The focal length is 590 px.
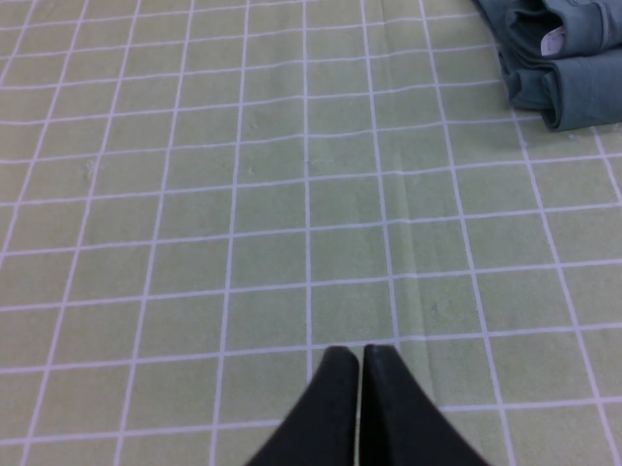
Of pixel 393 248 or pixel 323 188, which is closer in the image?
pixel 393 248

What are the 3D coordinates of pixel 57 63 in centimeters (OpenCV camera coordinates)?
(-20.1, -13.5, 48.6)

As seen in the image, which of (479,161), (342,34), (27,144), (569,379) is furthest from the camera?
(342,34)

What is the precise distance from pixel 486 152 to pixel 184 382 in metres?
0.235

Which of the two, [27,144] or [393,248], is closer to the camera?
[393,248]

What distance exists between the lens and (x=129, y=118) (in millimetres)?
440

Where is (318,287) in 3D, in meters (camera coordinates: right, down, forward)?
(0.005, 0.031, 0.339)

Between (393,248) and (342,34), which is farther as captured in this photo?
(342,34)

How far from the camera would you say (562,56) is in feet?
1.223

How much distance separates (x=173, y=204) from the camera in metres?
0.388

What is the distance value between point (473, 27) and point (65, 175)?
12.62 inches

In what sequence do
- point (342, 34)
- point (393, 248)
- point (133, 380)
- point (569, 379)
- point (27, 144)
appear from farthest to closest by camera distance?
point (342, 34)
point (27, 144)
point (393, 248)
point (133, 380)
point (569, 379)

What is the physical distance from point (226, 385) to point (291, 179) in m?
0.142

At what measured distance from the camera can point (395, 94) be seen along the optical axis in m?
0.423

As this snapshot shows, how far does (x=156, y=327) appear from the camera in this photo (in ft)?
1.109

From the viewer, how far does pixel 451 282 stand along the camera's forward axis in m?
0.331

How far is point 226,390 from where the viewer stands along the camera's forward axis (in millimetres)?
311

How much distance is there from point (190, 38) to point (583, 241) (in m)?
0.339

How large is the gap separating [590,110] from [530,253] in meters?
0.107

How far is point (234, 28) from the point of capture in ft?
1.604

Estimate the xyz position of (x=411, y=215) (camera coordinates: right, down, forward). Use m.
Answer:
(0.062, -0.011, 0.361)

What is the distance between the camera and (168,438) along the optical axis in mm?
300

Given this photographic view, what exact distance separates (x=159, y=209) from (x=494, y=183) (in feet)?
0.704
